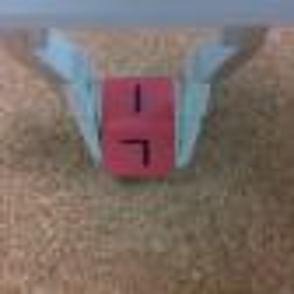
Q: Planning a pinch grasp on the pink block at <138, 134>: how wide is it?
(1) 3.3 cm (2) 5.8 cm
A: (1) 3.3 cm
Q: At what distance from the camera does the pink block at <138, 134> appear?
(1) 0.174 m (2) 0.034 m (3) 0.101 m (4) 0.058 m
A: (1) 0.174 m
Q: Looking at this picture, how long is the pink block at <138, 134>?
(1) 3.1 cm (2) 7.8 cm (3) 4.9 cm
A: (3) 4.9 cm
